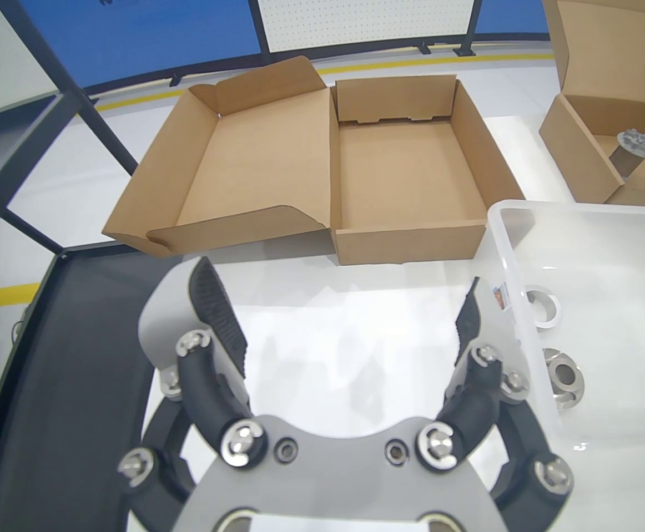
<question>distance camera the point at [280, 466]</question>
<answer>I'd say 0.059 meters.</answer>
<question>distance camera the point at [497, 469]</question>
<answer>I'd say 0.210 meters.</answer>
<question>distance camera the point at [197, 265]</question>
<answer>I'd say 0.103 meters.</answer>
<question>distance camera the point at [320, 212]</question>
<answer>I'd say 0.299 meters.</answer>
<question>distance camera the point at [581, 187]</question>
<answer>I'd say 0.332 meters.</answer>
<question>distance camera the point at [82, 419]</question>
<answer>I'd say 0.437 meters.</answer>
